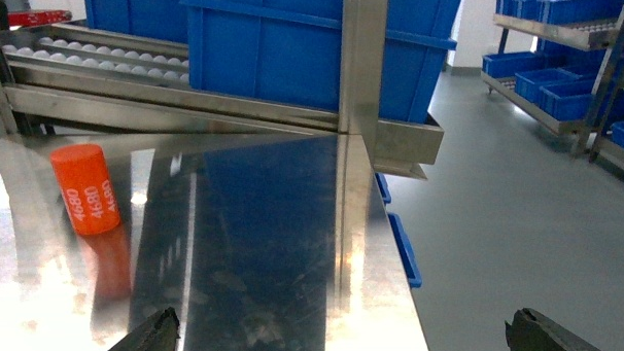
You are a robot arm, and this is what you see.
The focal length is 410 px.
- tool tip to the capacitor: 0.379 m
